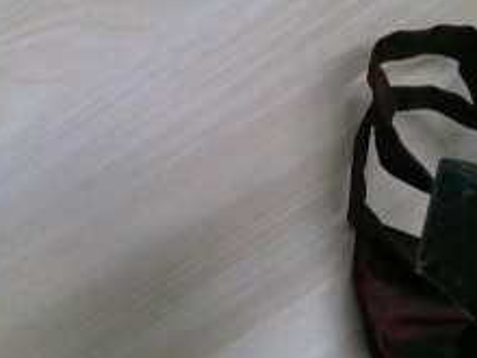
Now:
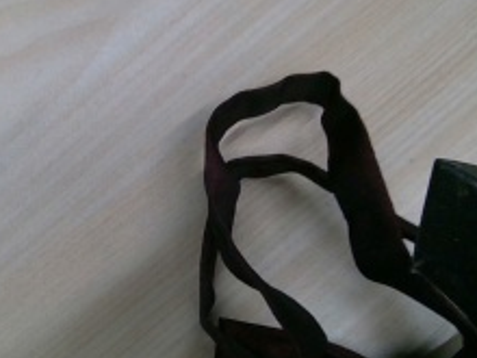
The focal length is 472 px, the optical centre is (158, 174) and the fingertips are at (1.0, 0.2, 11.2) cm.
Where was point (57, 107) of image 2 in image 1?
[227, 30]
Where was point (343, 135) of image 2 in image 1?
out of view
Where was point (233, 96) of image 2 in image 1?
[392, 33]
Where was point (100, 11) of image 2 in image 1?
out of view
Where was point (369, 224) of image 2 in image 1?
out of view
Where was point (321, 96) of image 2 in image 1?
[460, 49]
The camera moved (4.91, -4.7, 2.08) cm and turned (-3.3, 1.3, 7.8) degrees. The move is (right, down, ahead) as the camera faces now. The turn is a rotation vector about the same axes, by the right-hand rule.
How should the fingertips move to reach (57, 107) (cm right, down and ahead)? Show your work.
In image 1: (227, 30)
Lens distortion: small
With the camera's turn undone = (227, 30) rotated by (3.3, -1.3, -7.8) degrees = (195, -7)
Shift in x = 195 - 57 = 138 px
Pixels from centre = 195 - 158 = 37 px
Depth = (focal length · move right - pixels from centre · move ahead) / shift = (472 · 4.91 - 37 · 2.08) / 138 = (2317.52 - 76.96) / 138 = 2240.56 / 138 = 16.2 cm
Right of the camera = (x - centre x) · depth / focal length = (57 - 158) · 16.2 / 472 = -3.5 cm
Down from the camera = (y - centre y) · depth / focal length = (107 - 174) · 16.2 / 472 = -2.3 cm
From the fingertips = (right, down, depth) - fingertips = (-3.5, -2.3, 16.2) - (1.0, 0.2, 11.2) = (-4.5, -2.5, 5.0) cm
Between the fingers? no
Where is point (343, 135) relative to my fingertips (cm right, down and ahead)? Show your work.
In image 1: out of view, so can't triangulate
Depth ≈ 14.4 cm
Right of the camera = (x - centre x) · depth / focal length = (343 - 158) · 14.4 / 472 = 5.6 cm
Down from the camera = (y - centre y) · depth / focal length = (135 - 174) · 14.4 / 472 = -1.2 cm
From the fingertips = (right, down, depth) - fingertips = (5.6, -1.2, 14.4) - (1.0, 0.2, 11.2) = (4.6, -1.4, 3.2) cm
Between the fingers? no
